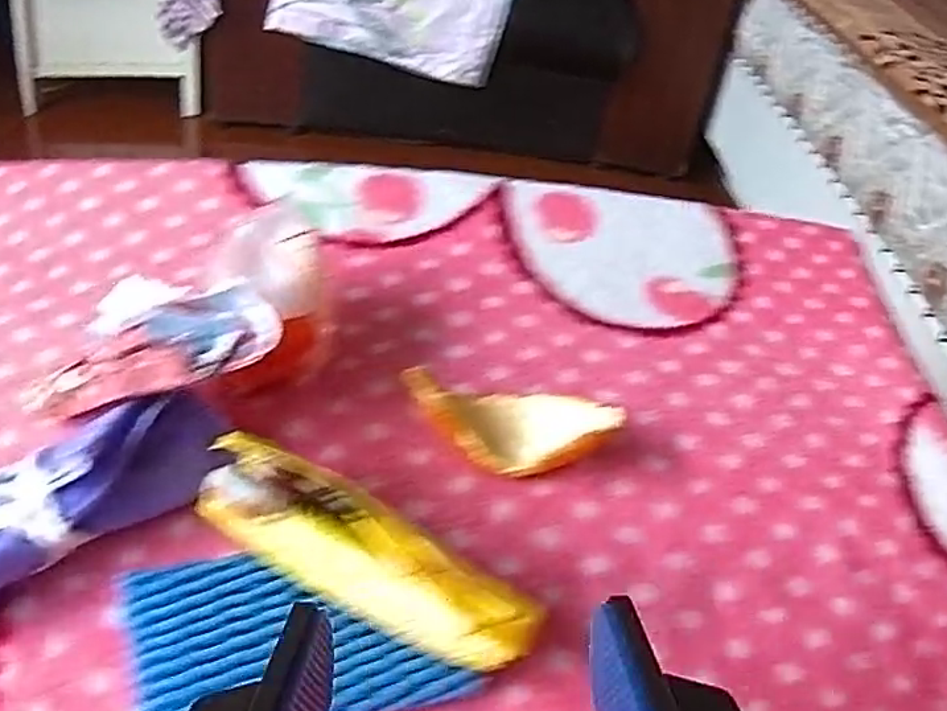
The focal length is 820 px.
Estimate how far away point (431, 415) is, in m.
0.28
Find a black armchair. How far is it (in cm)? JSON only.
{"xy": [572, 12], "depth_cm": 124.4}
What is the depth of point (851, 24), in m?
0.93
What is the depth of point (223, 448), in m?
0.22
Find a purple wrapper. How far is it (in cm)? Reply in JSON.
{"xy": [66, 496], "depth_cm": 20.7}
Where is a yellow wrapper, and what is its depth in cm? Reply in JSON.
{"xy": [363, 549], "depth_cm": 20.0}
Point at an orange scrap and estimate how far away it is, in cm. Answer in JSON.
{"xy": [522, 430], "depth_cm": 27.3}
